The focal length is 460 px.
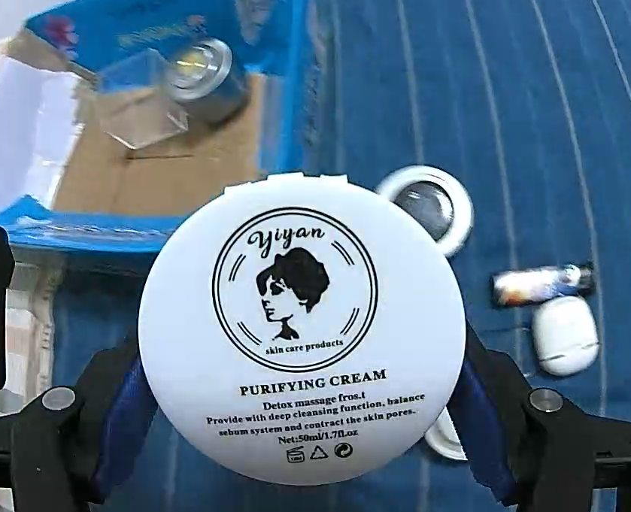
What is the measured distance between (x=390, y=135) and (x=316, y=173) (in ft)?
0.231

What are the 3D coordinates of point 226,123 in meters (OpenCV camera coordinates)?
(-0.083, -0.122, 0.411)

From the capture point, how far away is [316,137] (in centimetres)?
38.9

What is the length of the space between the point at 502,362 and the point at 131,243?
26.7cm

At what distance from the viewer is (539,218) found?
1.082ft

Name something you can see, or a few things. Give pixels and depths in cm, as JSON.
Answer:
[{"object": "white cream jar", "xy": [301, 330], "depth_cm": 8.5}]

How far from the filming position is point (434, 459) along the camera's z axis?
31.0 centimetres

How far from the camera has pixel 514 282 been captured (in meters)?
0.317

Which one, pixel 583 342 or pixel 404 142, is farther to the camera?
pixel 404 142

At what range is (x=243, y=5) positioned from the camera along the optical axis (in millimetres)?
362

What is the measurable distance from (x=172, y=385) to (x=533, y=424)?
67mm

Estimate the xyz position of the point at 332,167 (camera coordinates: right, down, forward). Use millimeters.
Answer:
(14, -74, 381)

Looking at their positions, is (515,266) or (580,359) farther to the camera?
(515,266)

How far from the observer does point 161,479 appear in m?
0.352

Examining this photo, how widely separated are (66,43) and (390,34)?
35.1 centimetres

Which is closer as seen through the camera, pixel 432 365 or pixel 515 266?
pixel 432 365

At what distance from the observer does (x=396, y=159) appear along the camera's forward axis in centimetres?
36.9

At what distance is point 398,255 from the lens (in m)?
0.085
